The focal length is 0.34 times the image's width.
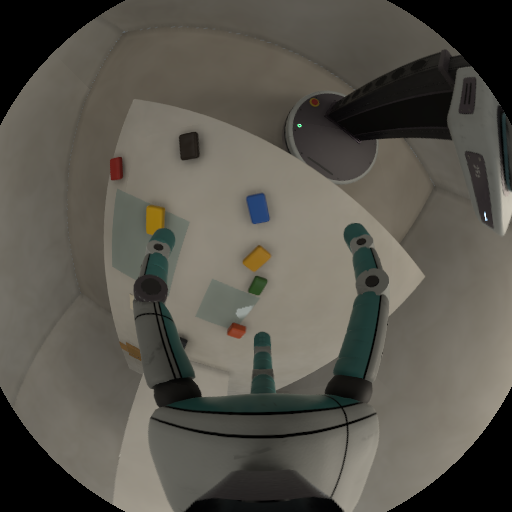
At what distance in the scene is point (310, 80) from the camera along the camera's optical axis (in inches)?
24.68

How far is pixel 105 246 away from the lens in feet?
1.266

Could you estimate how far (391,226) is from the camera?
43.43 inches

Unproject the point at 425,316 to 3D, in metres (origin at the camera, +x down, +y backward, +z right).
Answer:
(0.415, -0.726, 1.163)

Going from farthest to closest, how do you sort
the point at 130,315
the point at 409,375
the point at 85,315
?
the point at 85,315 > the point at 409,375 > the point at 130,315

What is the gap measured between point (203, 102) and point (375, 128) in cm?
93.7

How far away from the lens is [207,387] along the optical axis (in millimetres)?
622

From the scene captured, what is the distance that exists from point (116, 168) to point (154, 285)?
0.400 m

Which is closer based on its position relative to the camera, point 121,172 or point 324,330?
point 121,172

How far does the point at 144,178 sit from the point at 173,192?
0.272 feet

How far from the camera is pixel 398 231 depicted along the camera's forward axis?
1.121 meters

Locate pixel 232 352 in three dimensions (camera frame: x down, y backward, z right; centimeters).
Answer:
(39.5, -63.0, -9.6)

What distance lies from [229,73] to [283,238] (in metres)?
1.109

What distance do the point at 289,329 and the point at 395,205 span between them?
1268 mm

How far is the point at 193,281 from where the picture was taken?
1.442 feet

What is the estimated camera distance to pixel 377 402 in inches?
27.53

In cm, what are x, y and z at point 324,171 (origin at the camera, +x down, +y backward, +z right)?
(-41.3, -73.1, 33.4)

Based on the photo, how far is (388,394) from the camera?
2.195 ft

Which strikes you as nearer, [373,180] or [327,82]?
[327,82]

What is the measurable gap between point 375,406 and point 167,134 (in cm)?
174.4

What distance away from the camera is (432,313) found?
0.681 metres

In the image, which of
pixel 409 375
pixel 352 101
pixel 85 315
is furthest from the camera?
pixel 85 315

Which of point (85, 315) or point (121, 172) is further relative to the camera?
point (85, 315)
